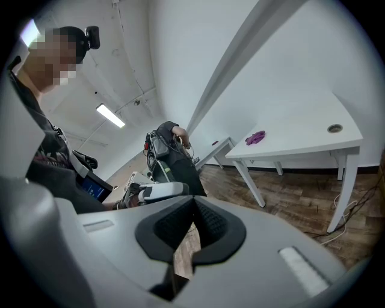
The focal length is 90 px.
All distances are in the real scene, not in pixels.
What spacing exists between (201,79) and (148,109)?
288.9 centimetres

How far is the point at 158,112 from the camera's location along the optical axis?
11.977ft

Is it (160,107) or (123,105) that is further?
(160,107)

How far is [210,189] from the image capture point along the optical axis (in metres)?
1.912

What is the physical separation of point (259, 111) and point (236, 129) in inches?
17.47

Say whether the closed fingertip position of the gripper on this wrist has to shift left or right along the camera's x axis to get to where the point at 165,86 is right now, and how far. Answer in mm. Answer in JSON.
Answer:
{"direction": "left", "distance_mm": 669}

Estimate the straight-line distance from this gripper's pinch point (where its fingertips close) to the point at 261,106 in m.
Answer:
1.032

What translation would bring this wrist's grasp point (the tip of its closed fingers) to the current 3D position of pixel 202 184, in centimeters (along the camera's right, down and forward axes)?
(23.2, 84.5, 228.1)

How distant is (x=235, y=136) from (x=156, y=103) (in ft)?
10.261

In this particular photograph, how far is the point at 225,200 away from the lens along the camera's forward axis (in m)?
1.307

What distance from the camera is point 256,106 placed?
2.467ft

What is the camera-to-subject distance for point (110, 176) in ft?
10.429

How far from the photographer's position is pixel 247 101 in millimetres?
810

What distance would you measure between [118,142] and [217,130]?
4001mm

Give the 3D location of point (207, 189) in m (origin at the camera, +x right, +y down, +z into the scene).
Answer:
(0.300, 0.882, 1.985)

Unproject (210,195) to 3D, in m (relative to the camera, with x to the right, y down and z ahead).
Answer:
(0.324, 0.884, 1.715)

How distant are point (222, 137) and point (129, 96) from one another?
274.2 centimetres

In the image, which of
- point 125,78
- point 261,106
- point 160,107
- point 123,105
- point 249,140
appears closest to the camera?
point 249,140

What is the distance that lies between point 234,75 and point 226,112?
1.679ft

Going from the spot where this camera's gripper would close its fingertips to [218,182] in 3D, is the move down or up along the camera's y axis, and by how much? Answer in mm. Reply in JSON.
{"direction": "down", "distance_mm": 634}

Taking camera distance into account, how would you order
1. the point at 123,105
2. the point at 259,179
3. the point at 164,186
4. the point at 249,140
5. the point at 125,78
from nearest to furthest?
the point at 164,186
the point at 249,140
the point at 259,179
the point at 125,78
the point at 123,105

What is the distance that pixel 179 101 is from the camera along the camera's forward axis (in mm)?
1761

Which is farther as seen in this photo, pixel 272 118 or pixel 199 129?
pixel 199 129

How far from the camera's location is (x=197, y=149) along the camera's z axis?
10.796ft

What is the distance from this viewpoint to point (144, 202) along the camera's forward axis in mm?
154

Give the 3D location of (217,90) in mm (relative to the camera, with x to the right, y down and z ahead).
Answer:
(296, -792, 1043)
